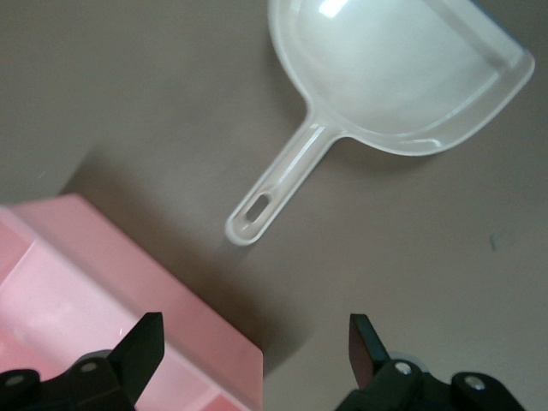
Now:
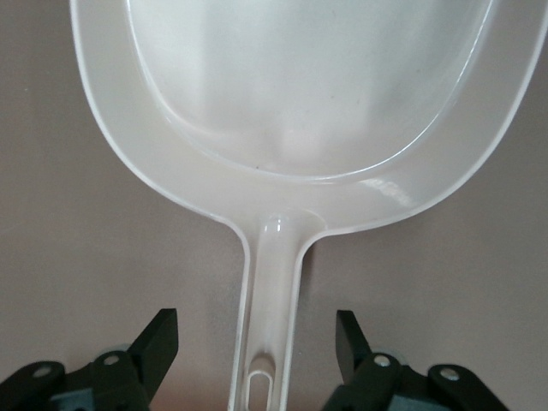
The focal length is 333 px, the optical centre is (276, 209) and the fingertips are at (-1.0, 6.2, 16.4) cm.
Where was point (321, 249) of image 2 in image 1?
[330, 167]
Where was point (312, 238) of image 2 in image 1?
[341, 135]
